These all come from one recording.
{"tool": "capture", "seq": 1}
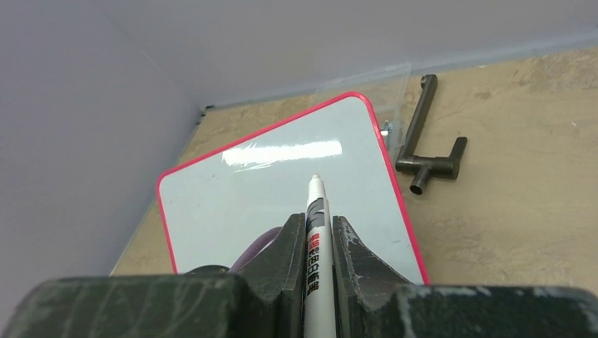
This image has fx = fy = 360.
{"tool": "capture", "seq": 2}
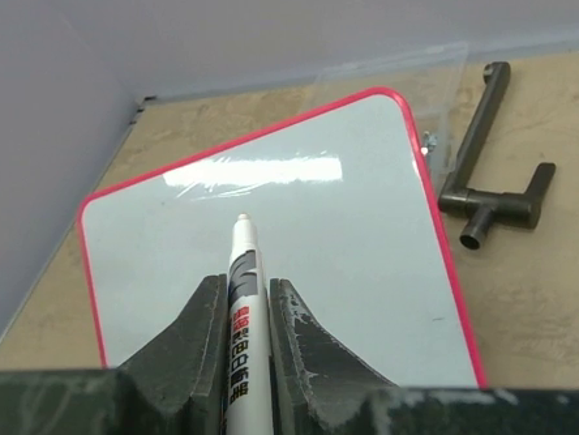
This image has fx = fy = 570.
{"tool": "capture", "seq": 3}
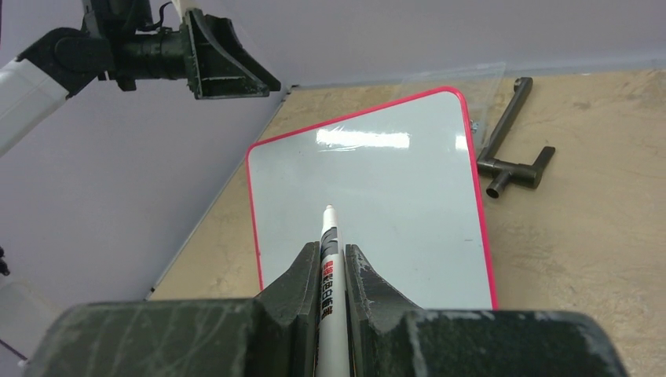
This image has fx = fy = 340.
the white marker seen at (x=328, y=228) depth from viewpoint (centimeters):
16
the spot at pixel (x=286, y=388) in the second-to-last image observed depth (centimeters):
8
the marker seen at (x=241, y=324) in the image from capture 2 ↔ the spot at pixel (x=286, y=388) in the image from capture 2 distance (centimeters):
4
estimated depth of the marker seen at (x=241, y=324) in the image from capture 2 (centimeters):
12
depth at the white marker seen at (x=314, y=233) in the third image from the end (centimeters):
13
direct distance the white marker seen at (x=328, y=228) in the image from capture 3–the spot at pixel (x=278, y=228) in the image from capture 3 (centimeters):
38
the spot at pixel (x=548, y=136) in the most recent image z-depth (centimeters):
50
